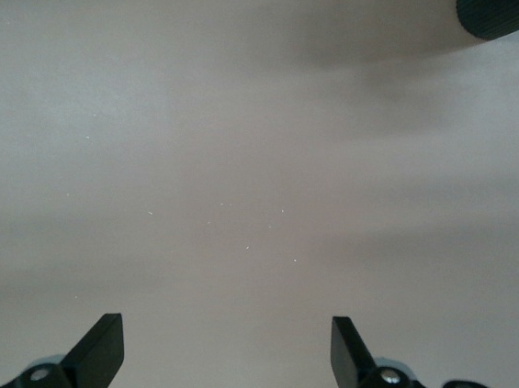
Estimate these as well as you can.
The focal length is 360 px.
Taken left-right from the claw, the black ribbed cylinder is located 279 mm right.
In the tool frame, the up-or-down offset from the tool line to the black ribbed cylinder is 241 mm up.
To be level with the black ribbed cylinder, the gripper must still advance 249 mm.
